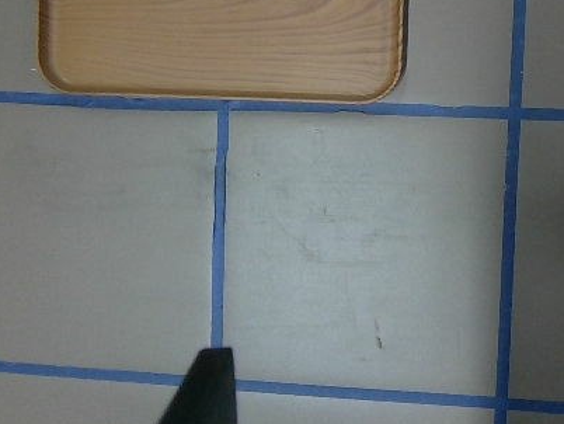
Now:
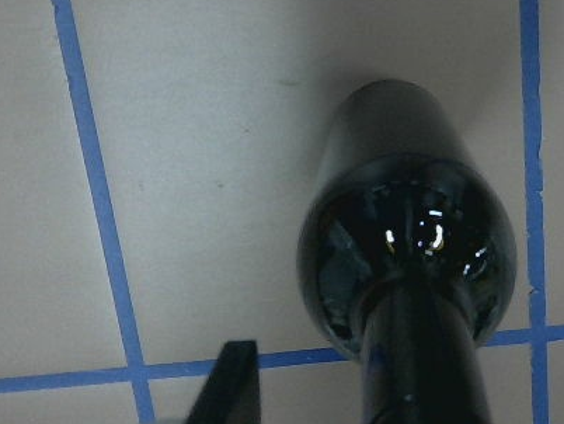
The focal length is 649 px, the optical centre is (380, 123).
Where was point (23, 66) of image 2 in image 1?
[479, 173]
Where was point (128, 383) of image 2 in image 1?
[492, 410]
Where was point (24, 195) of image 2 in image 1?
[456, 259]
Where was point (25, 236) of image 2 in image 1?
[449, 288]
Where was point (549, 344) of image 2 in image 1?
out of view
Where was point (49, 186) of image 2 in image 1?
[475, 255]
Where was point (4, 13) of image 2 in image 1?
[476, 139]
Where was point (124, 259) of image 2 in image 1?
[512, 314]
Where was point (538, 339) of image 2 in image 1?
out of view
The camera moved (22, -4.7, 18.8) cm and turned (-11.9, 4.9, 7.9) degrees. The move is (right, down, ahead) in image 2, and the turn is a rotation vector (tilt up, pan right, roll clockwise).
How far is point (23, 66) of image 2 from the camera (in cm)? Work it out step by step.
In image 1: (479, 173)
Lens distortion: small
Corrected for the turn = (479, 173) rotated by (11.9, -4.9, -7.9) degrees = (420, 28)
Parallax in x = 420 - 23 = 397 px
Pixels from centre = 420 - 380 = 40 px
Depth = (focal length * move right - pixels from centre * move ahead) / parallax = (649 * 22 - 40 * 18.8) / 397 = (14278 - 752) / 397 = 13526 / 397 = 34.1 cm
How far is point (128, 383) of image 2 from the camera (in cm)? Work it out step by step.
In image 1: (492, 410)
Lens distortion: small
Corrected for the turn = (492, 410) rotated by (11.9, -4.9, -7.9) degrees = (457, 246)
Parallax in x = 457 - 128 = 329 px
Pixels from centre = 457 - 380 = 77 px
Depth = (focal length * move right - pixels from centre * move ahead) / parallax = (649 * 22 - 77 * 18.8) / 329 = (14278 - 1447.6) / 329 = 12830.4 / 329 = 39.0 cm
